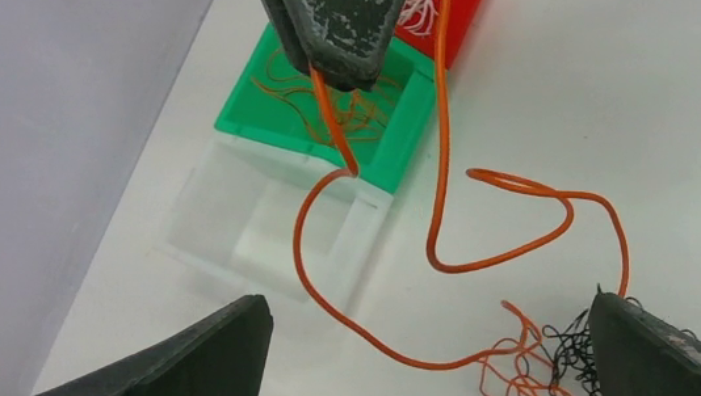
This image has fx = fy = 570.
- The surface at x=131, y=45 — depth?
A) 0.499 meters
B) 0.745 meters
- B) 0.745 meters
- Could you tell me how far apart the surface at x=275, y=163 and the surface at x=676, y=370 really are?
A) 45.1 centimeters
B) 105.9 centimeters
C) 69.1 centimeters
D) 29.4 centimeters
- A) 45.1 centimeters
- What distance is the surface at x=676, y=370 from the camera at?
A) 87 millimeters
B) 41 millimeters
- A) 87 millimeters
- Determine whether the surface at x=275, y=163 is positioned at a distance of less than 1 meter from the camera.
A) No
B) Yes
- B) Yes
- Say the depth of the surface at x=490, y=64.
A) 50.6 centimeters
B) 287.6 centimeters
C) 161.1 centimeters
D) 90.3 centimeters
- A) 50.6 centimeters
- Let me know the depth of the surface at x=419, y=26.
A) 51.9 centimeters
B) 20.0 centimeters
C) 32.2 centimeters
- A) 51.9 centimeters
